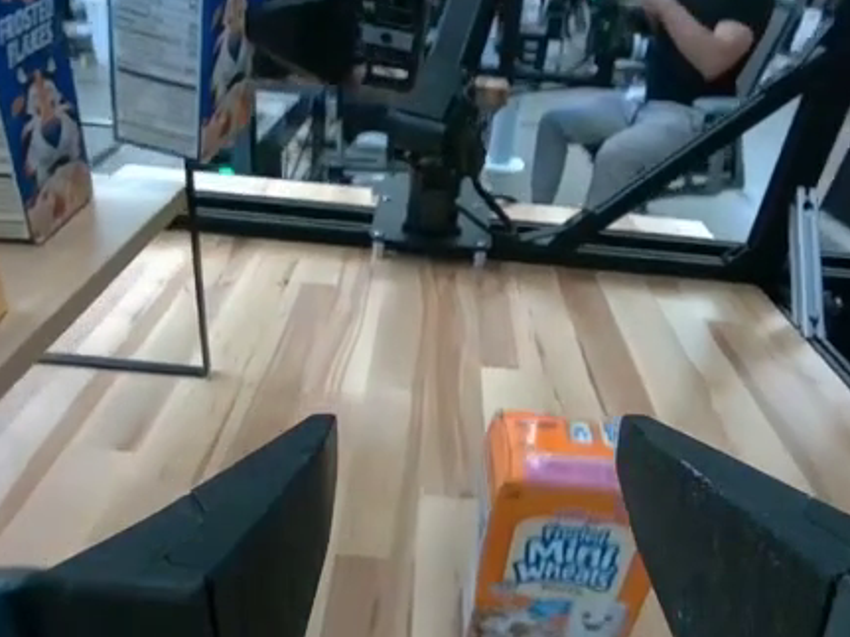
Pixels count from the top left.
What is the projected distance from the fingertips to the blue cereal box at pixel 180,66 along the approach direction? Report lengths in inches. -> Something like 7.4 inches.
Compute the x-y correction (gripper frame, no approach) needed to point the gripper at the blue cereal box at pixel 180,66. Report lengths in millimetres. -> Move 113 millimetres to the left and 70 millimetres up.
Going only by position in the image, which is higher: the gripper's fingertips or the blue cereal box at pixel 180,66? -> The blue cereal box at pixel 180,66 is higher in the image.
